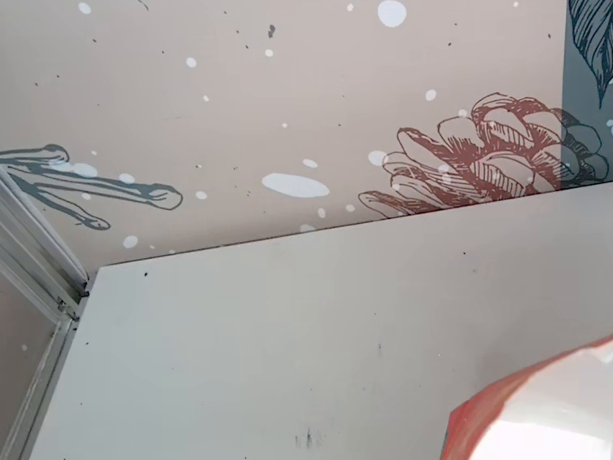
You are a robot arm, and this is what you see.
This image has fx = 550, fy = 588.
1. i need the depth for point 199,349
About 21.6 inches
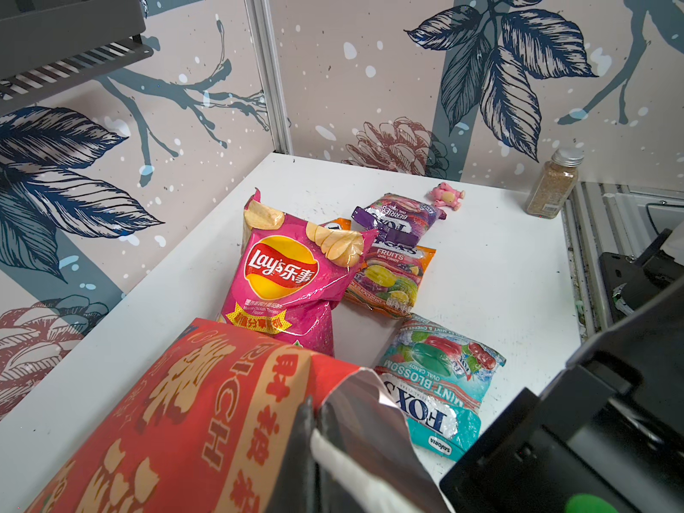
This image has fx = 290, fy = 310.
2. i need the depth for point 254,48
About 26.9 inches
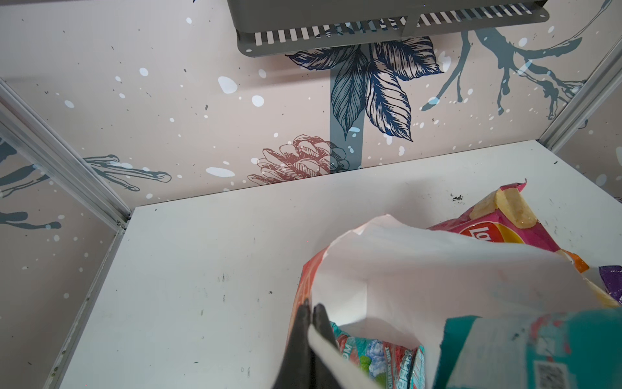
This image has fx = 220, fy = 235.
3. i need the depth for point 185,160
About 20.0 inches
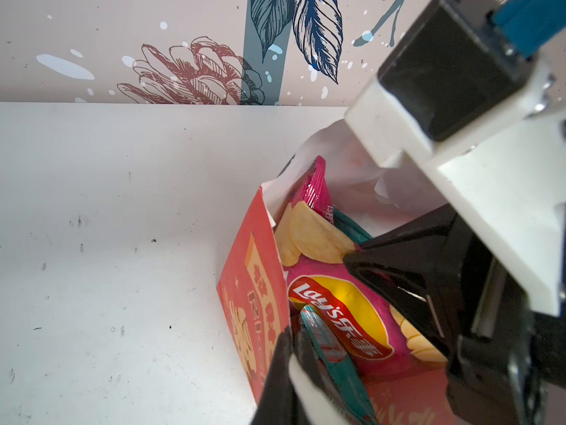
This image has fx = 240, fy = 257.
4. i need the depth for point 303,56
About 18.8 inches
